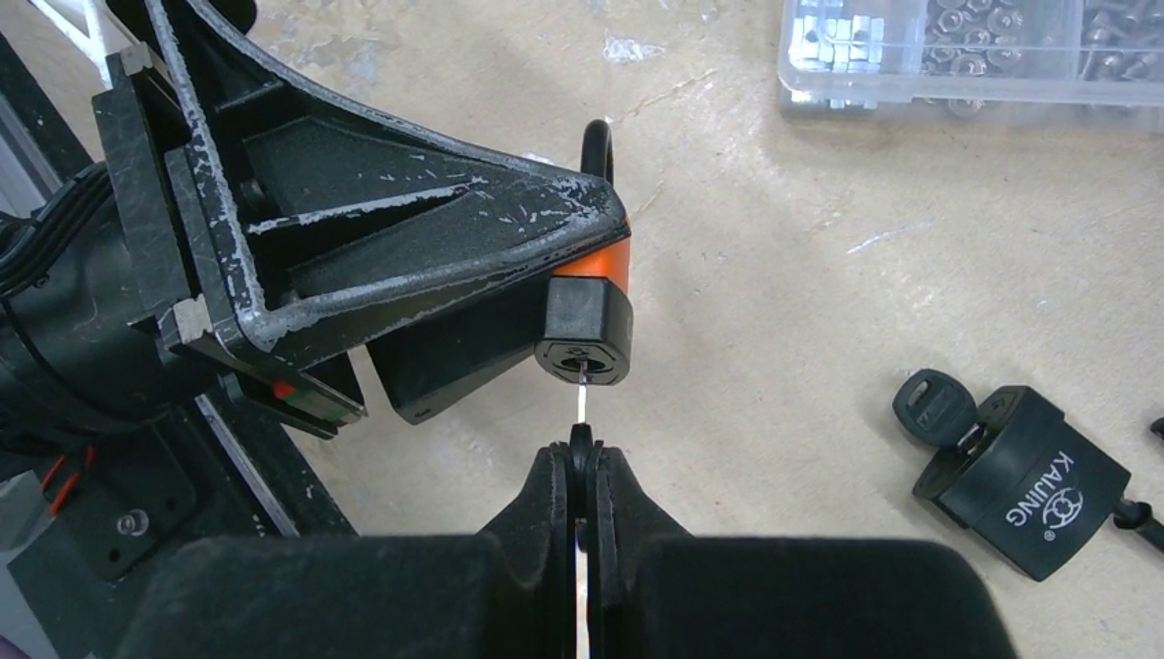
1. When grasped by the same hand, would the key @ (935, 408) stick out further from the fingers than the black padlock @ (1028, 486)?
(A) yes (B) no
B
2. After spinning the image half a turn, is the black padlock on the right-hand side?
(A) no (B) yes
A
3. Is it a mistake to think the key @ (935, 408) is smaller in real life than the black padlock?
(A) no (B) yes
A
